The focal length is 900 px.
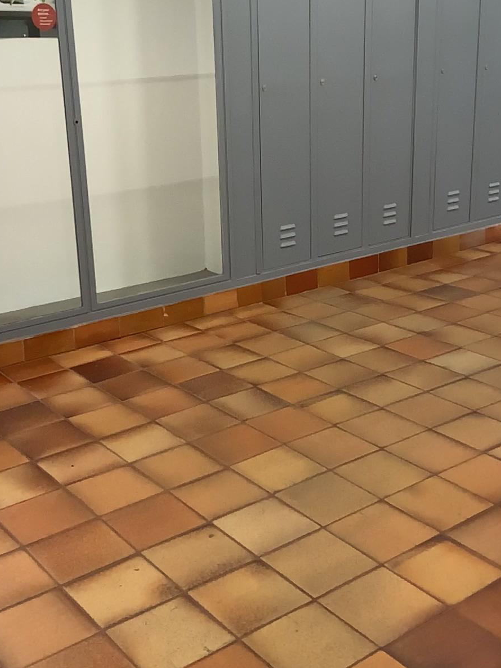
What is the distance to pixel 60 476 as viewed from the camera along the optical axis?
3.10 meters

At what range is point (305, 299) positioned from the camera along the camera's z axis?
16.0 ft

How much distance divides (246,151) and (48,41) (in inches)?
45.2

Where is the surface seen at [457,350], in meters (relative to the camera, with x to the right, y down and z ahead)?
(0.95, 0.07, 4.12)

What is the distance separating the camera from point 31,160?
4.36m

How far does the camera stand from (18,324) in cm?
439

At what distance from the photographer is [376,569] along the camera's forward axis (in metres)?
2.56

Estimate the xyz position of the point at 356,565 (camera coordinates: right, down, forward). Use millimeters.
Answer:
(299, 653, 2582)

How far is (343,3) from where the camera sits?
190 inches

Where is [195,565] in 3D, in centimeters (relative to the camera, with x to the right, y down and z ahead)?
(-16, 66, 260)

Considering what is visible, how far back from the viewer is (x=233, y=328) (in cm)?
447

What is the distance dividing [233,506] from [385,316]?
1950 millimetres

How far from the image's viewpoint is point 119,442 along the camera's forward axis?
10.9 ft

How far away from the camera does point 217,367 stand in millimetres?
4002

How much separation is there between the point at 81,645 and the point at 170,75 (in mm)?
3277
